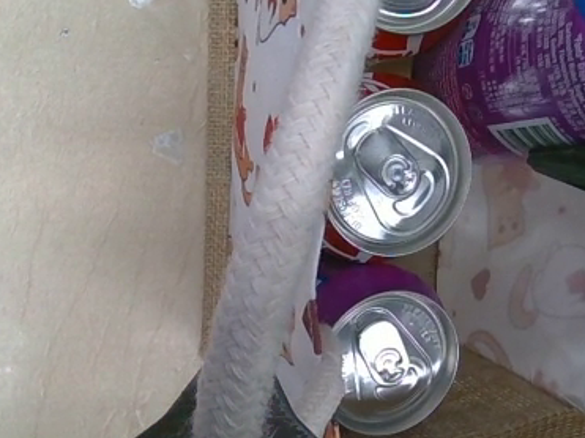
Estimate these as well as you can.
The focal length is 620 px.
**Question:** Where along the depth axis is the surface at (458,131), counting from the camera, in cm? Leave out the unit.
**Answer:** 20.8

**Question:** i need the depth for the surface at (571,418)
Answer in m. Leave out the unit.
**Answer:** 0.216

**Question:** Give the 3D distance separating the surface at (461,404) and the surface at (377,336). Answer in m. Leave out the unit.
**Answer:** 0.058

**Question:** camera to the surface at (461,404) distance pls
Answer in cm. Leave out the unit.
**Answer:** 23.9

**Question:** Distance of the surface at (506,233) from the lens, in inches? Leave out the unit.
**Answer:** 11.4

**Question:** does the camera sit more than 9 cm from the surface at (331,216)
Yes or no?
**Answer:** yes

